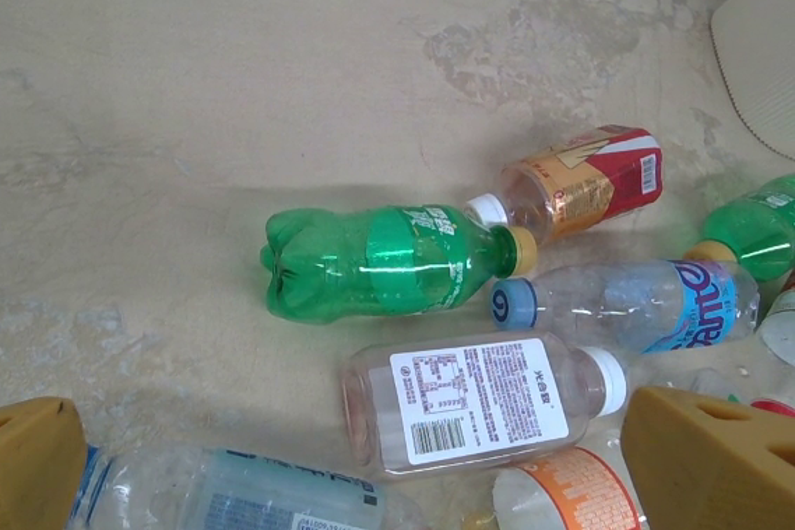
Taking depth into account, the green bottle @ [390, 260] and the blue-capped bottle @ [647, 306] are 162 mm apart.
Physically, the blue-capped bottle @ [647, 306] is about 162 mm in length.
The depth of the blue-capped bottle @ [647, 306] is 317 mm.
